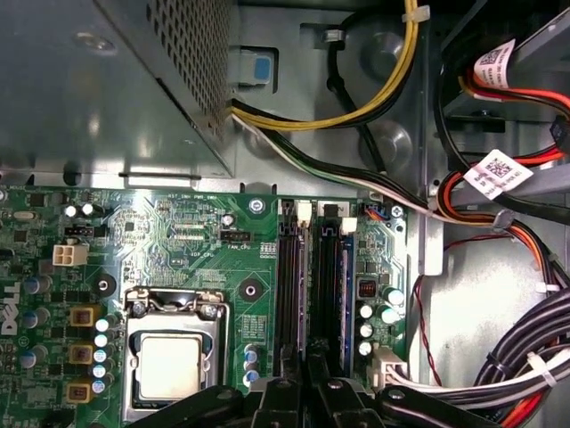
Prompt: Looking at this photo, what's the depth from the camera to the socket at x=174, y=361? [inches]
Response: 6.8

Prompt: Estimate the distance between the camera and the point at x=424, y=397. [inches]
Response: 3.8

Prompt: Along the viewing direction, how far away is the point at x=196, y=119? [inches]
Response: 4.0

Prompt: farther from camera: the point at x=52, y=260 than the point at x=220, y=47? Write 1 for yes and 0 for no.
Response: 1

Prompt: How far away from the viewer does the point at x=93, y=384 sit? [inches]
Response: 6.7

